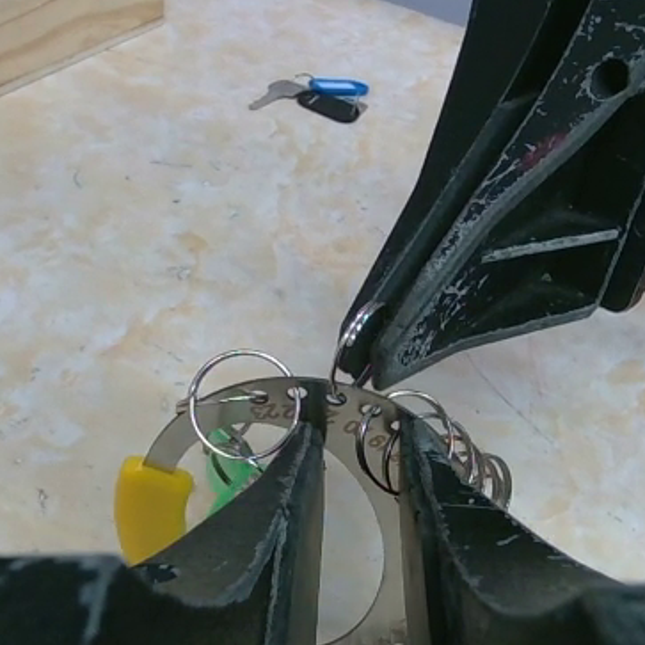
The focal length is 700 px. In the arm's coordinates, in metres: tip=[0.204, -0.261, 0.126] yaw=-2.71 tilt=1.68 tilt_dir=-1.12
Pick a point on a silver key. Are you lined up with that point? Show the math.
Silver key: at (279, 91)
Spot straight below the gripper: (361, 440)
Offset right in the picture ~ -0.054 m
Offset up in the picture ~ 0.399 m
Picture right, in the arm's axes = (cos(yaw), sin(yaw)) = (cos(-2.71), sin(-2.71)) = (-0.908, -0.418)
Picture up, in the arm's axes = (-sin(yaw), cos(yaw)) = (0.418, -0.908)
Move = offset right * picture right + offset up * picture up = -0.054 * (-0.908, -0.418) + 0.399 * (0.418, -0.908) = (0.216, -0.340) m
Goal = tip + move = (0.204, -0.261) + (0.216, -0.340) = (0.420, -0.601) m
Distance to move = sqrt(0.216**2 + (-0.340)**2) = 0.403 m
Lined up (within 0.02 m)? 0.403 >= 0.02, so no
